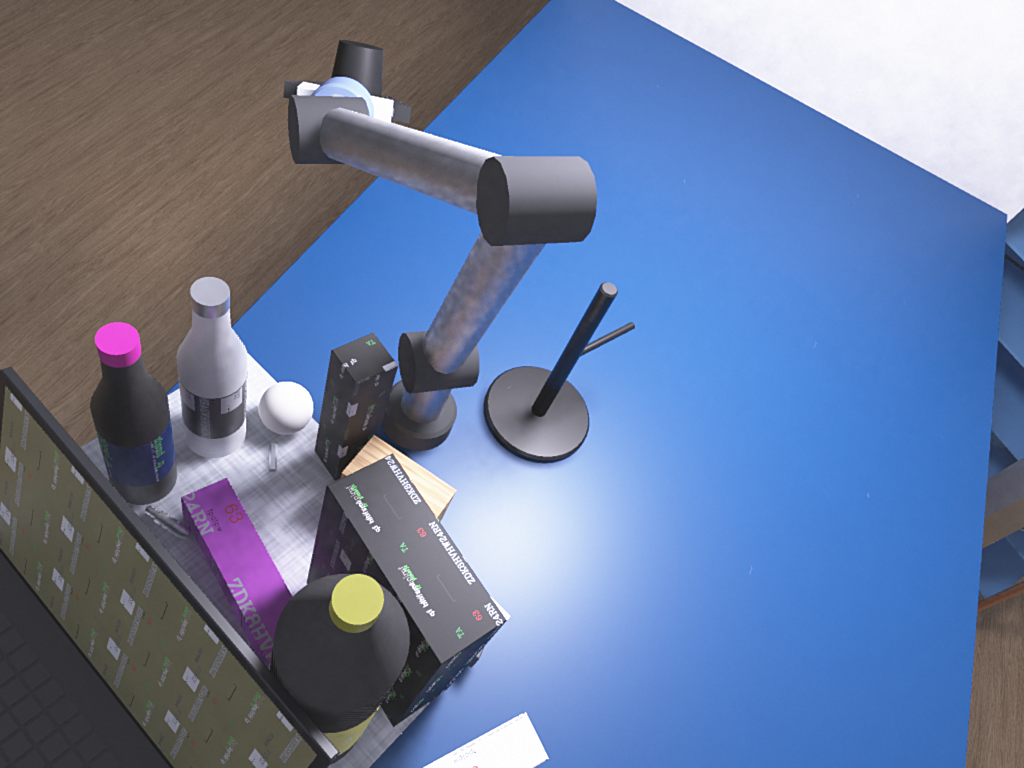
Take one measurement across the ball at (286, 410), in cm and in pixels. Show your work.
Physical span ~ 5.3 cm
Edges: (286, 382), (286, 434)
Span in pixels = 434 - 382 = 52 px
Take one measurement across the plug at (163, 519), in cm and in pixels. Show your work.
Physical span ~ 4.9 cm
Edges: (146, 508), (189, 535)
Span in pixels = sqrt((189 - 146)**2 + (535 - 508)**2) = 51 px
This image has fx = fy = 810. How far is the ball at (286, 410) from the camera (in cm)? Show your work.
Distance = focal length * physical span / span in pixels = 810 * 5.3 / 52 = 82.6 cm
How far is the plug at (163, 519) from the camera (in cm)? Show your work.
Distance = focal length * physical span / span in pixels = 810 * 4.9 / 51 = 77.8 cm
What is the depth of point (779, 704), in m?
0.85
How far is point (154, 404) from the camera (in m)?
0.67
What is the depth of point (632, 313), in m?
1.10
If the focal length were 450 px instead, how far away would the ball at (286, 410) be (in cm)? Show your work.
Distance = focal length * physical span / span in pixels = 450 * 5.3 / 52 = 45.9 cm
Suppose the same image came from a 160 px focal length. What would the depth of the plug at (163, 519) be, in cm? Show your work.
Distance = focal length * physical span / span in pixels = 160 * 4.9 / 51 = 15.4 cm
